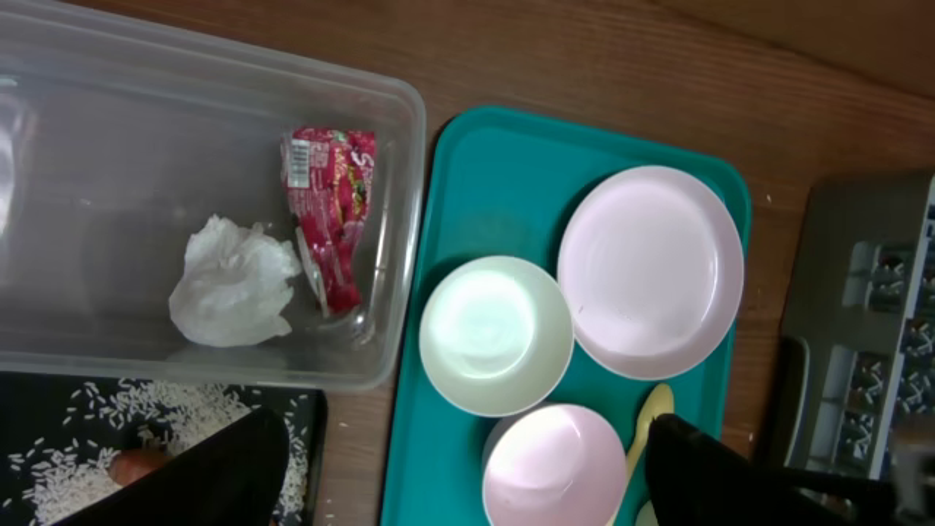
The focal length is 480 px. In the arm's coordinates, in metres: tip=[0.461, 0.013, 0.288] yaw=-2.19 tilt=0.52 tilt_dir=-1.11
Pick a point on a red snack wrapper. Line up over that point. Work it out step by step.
Red snack wrapper: pixel (329, 155)
Going straight down, the gripper lands at: (372, 305)
Gap right in the picture: about -0.033 m
Gap up in the picture: about 0.112 m
Picture right, in the arm's axes = (cos(yaw), sin(yaw)) = (cos(-2.19), sin(-2.19)) = (-0.580, -0.814)
Picture up, in the arm's axes = (-sin(yaw), cos(yaw)) = (0.814, -0.580)
Move = gap right * picture right + gap up * picture up = -0.033 * (-0.580, -0.814) + 0.112 * (0.814, -0.580) = (0.110, -0.038) m
Target = tip + move = (0.461, 0.013) + (0.110, -0.038) = (0.571, -0.025) m
Length of the move = sqrt(0.110^2 + (-0.038)^2) = 0.116 m
Lined up before the move (within 0.02 m)? 0.116 >= 0.02, so no
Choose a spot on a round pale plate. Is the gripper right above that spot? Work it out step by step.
Round pale plate: pixel (650, 254)
Going straight down, the gripper lands at: (372, 305)
Gap right in the picture: about 0.249 m
Gap up in the picture: about 0.042 m
Picture right, in the arm's axes = (cos(yaw), sin(yaw)) = (cos(-2.19), sin(-2.19)) = (-0.580, -0.814)
Picture up, in the arm's axes = (-sin(yaw), cos(yaw)) = (0.814, -0.580)
Move = gap right * picture right + gap up * picture up = 0.249 * (-0.580, -0.814) + 0.042 * (0.814, -0.580) = (-0.110, -0.227) m
Target = tip + move = (0.461, 0.013) + (-0.110, -0.227) = (0.351, -0.214) m
Length of the move = sqrt((-0.110)^2 + (-0.227)^2) = 0.252 m
Lined up (within 0.02 m)? 0.252 >= 0.02, so no
